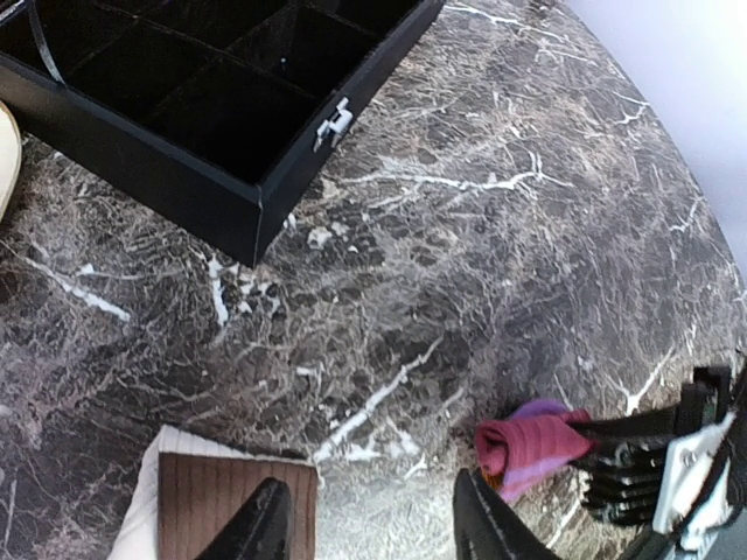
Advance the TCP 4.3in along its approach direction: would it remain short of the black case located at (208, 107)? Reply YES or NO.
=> YES.
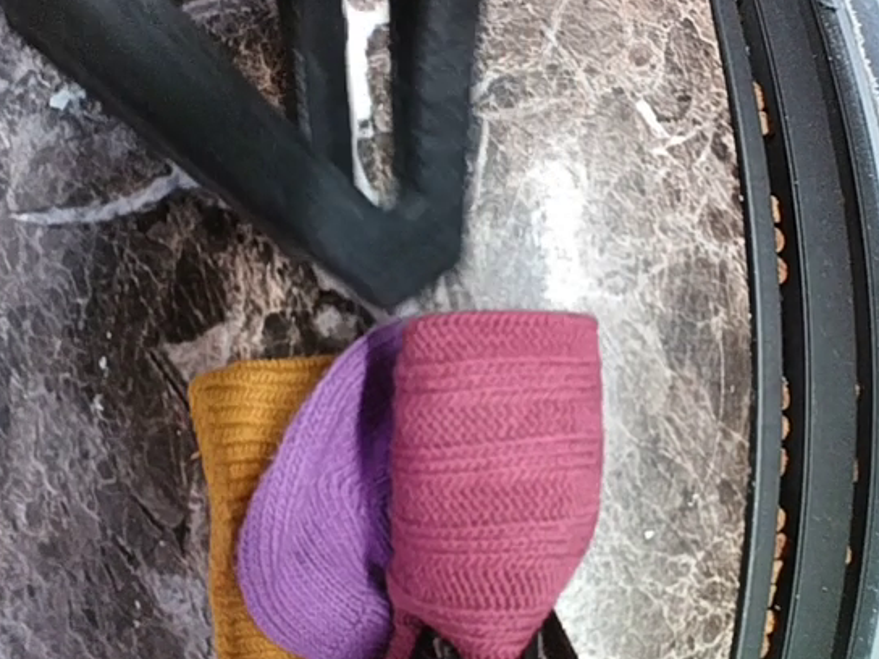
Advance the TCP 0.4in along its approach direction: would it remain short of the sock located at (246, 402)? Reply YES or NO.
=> YES.
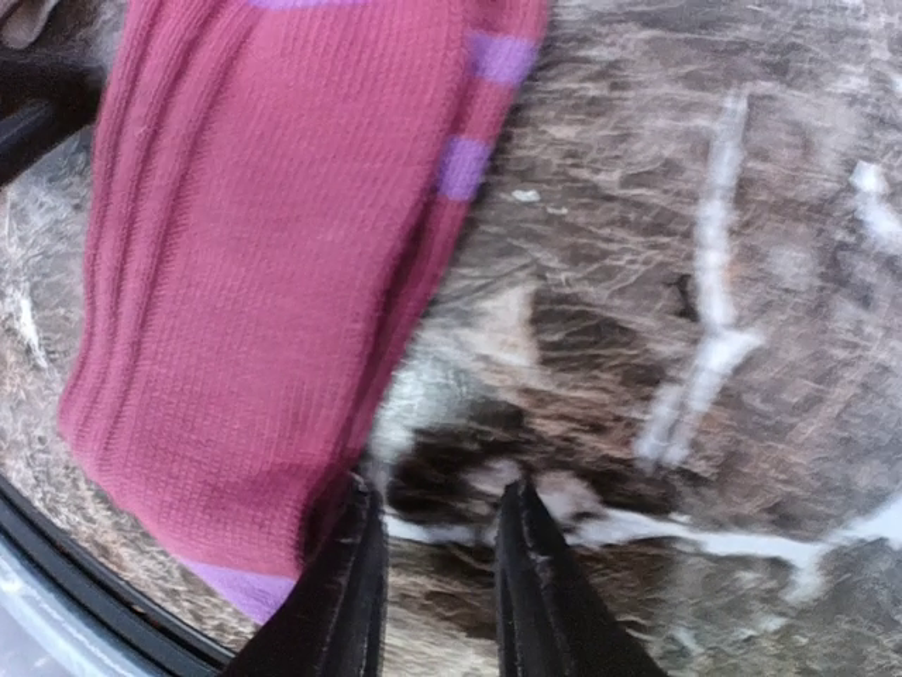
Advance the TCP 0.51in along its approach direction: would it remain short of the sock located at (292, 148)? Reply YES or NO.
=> YES.
